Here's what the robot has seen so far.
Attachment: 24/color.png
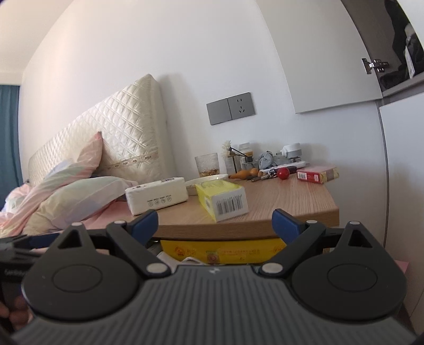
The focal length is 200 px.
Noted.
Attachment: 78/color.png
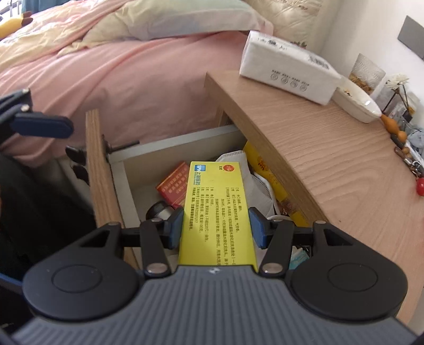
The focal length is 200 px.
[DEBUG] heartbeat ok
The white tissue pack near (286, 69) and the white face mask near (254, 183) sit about 6.3 inches from each other.
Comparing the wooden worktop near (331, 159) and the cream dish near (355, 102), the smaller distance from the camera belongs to the wooden worktop.
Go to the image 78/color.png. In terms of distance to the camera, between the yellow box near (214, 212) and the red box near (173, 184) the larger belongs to the red box.
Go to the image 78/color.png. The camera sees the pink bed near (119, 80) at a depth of 11.0 inches.
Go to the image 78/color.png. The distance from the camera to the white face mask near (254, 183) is 10.4 inches.
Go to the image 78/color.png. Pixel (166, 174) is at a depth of 11.1 inches.
